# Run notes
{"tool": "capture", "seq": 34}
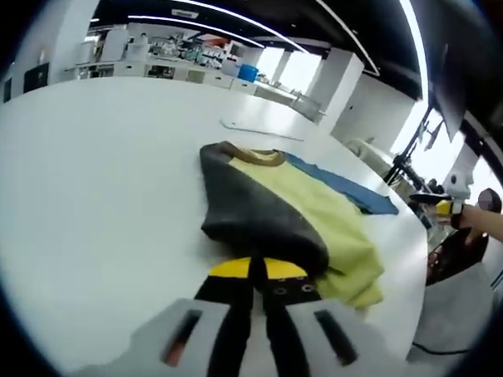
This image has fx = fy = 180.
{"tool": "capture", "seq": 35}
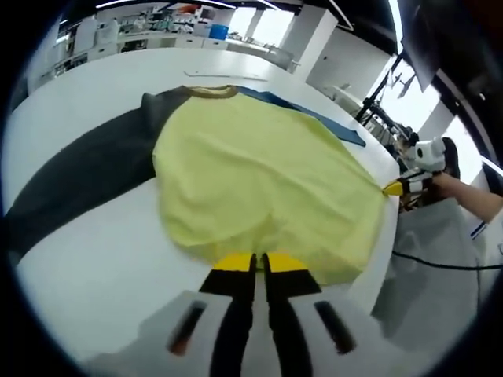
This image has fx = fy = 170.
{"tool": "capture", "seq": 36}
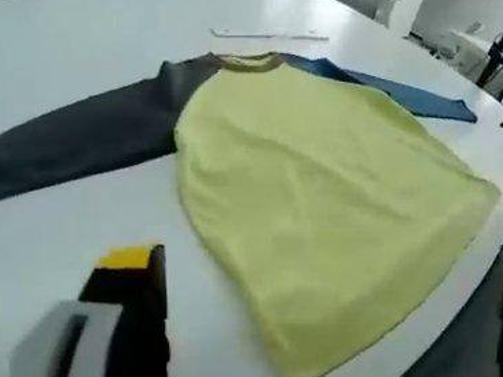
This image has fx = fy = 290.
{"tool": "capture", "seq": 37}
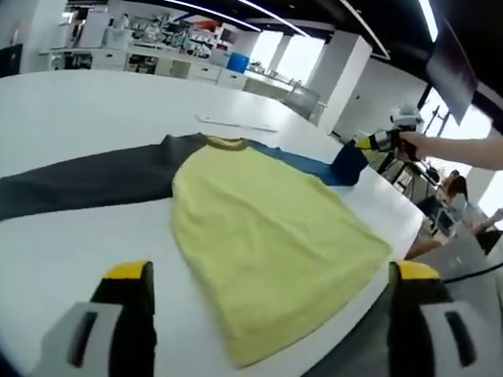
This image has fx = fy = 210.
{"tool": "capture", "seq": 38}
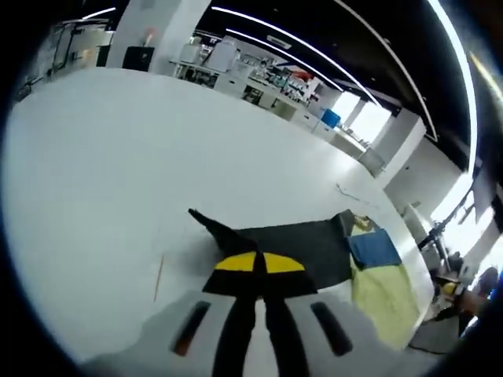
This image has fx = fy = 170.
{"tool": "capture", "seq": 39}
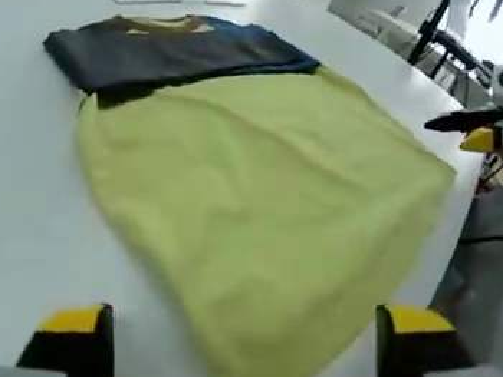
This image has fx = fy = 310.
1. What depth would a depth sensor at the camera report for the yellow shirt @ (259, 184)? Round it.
0.2m
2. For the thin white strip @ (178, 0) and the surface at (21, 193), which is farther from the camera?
The thin white strip @ (178, 0)
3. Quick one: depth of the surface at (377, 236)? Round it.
0.2m
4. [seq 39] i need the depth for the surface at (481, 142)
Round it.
0.3m
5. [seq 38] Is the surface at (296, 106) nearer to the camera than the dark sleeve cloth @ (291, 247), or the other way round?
The dark sleeve cloth @ (291, 247)
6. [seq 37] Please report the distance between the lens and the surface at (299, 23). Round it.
4.4m
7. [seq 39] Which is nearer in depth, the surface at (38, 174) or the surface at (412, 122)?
The surface at (38, 174)
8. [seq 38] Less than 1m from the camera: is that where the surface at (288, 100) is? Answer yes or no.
No
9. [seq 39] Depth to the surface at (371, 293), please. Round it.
0.2m
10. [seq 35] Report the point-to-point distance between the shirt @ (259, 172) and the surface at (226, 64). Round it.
0.6m
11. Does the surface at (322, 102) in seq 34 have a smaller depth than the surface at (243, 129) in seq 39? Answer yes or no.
No
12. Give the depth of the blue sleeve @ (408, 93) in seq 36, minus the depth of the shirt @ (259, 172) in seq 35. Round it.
0.3m
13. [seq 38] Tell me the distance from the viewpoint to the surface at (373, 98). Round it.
4.5m
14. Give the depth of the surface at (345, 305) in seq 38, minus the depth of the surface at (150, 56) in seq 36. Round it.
-0.4m
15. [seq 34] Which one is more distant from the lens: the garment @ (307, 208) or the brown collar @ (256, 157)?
The brown collar
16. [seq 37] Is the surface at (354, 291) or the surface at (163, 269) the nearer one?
The surface at (163, 269)
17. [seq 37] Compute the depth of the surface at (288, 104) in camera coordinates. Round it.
3.0m
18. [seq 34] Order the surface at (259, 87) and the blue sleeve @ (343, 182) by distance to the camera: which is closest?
The blue sleeve @ (343, 182)
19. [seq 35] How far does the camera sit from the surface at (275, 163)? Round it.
0.2m
